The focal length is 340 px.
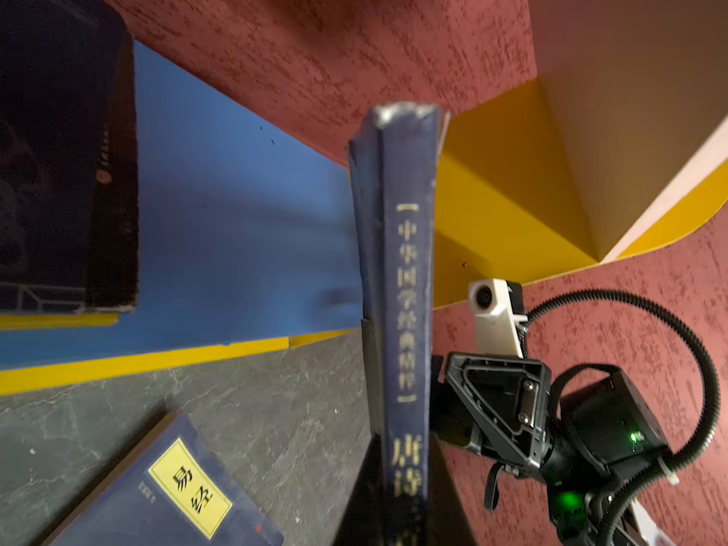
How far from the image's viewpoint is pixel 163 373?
35.3 cm

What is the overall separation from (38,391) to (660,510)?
918 mm

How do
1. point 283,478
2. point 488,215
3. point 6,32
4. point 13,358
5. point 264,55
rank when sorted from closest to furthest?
point 6,32 < point 13,358 < point 488,215 < point 283,478 < point 264,55

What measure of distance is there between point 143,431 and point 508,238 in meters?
0.391

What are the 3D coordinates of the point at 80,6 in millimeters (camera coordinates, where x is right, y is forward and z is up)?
(-119, 154, 106)

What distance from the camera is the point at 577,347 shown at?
65.5 centimetres

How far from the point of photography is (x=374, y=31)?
1.470 feet

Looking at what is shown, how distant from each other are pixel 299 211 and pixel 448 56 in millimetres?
373

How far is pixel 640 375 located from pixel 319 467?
1.997ft

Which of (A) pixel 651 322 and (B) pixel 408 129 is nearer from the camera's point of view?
(B) pixel 408 129

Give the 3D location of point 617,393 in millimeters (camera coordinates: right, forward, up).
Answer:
(206, 254, -91)

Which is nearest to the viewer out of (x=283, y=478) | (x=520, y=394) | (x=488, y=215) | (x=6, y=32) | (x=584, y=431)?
(x=6, y=32)

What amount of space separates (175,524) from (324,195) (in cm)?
32.5

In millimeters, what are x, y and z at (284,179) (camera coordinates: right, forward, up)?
(-77, 345, 88)

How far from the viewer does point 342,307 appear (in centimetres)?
37.4

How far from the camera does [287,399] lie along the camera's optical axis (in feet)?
1.518

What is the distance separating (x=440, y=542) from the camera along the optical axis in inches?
2.39

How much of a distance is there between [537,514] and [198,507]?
27.17 inches

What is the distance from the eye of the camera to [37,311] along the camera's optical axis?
0.475ft

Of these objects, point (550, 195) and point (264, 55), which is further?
point (264, 55)

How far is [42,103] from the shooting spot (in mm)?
148

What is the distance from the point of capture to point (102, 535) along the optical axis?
0.935 feet

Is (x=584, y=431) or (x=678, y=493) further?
(x=678, y=493)
